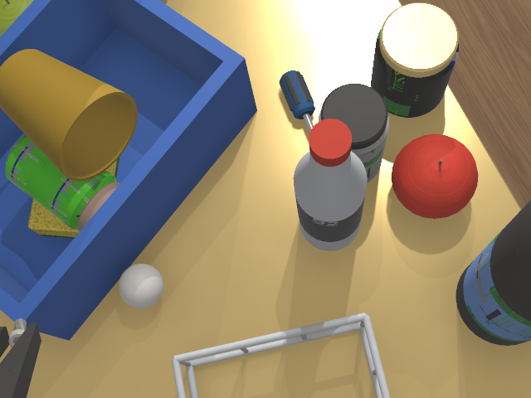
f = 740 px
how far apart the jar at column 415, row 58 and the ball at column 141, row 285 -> The distance is about 326 mm.
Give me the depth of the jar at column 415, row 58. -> Somewhere near 659 mm.
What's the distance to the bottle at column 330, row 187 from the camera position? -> Approximately 563 mm.
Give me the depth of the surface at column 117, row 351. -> Approximately 714 mm.
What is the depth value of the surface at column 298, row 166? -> Somewhere near 599 mm.
